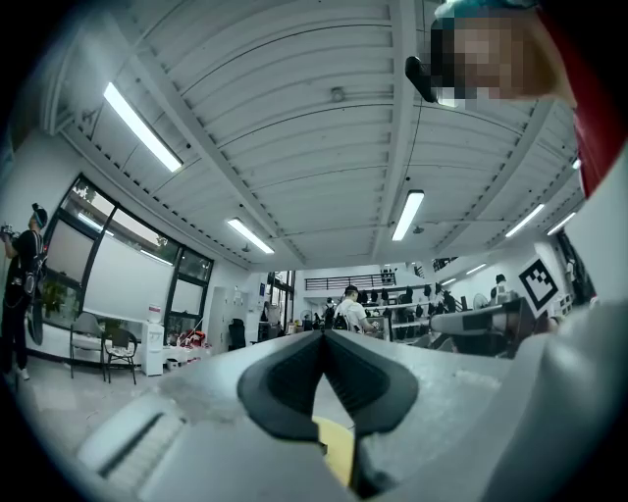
- Need the farther of pixel (233, 161) and pixel (369, 226) from the camera.
- Pixel (369, 226).
- Who's closer to the camera, pixel (226, 346) or pixel (376, 261)?
- Pixel (226, 346).
- Measure pixel (383, 198) to pixel (226, 346), straight line. (Unit: feet)
- 13.3 feet.
- does pixel (312, 182) exceed 3 feet in distance from the camera
Answer yes or no.
- Yes.
- At what distance from the camera does pixel (383, 198) appear? (Unit: feet)
- 6.2 feet.
- Where along the depth axis is pixel (219, 227), counting from the camera? (Unit: feet)
- 8.6 feet.
